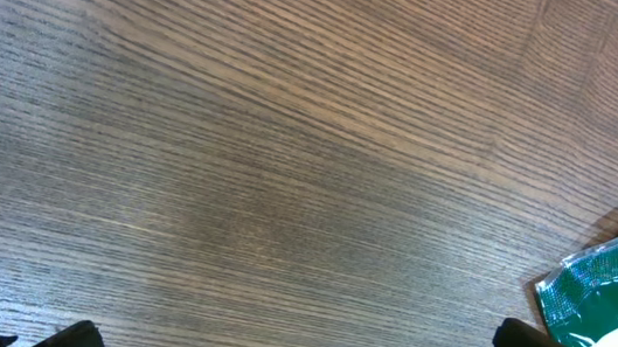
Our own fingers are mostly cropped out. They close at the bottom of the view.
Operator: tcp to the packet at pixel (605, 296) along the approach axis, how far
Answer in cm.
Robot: roughly 7.7 centimeters
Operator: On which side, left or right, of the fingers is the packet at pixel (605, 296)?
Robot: right
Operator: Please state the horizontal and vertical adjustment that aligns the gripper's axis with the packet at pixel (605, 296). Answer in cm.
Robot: right by 15.1 centimeters; down by 4.8 centimeters
